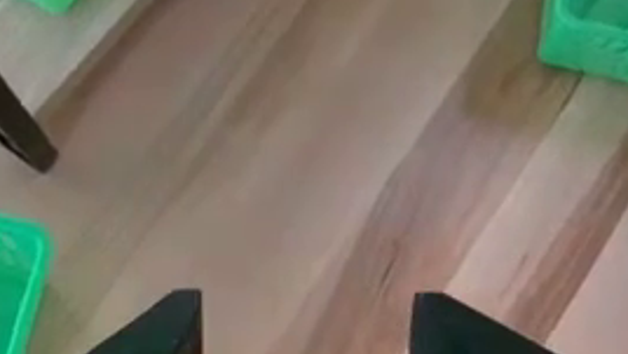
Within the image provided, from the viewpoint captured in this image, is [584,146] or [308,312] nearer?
[308,312]

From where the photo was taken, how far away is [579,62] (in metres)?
0.324

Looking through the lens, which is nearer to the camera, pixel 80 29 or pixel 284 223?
pixel 80 29

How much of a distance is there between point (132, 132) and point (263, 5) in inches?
3.14

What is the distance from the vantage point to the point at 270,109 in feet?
1.052

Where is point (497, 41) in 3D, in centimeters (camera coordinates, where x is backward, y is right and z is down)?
(-33.9, 7.9, -5.9)

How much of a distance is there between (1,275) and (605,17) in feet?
0.913

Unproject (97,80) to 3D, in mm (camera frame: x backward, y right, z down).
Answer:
(-315, -92, -41)

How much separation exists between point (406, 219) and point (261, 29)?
0.335ft

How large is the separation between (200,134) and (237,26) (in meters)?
0.051

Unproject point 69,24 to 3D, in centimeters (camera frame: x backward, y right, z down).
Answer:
(-27.3, -9.0, -5.6)

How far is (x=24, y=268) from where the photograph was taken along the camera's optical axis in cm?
28.5

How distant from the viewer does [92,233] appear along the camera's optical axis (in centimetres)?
30.0

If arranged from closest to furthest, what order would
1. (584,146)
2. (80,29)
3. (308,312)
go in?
(80,29) → (308,312) → (584,146)

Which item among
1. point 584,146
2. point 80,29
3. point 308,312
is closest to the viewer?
point 80,29

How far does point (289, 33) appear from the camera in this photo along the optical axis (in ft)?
1.081

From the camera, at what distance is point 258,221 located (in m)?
0.308

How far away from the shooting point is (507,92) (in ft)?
1.093

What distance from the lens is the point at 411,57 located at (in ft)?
1.092

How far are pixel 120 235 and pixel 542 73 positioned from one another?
0.192 meters

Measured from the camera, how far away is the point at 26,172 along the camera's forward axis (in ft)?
0.994

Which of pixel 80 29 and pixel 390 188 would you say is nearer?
pixel 80 29

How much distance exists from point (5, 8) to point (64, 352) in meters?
0.133
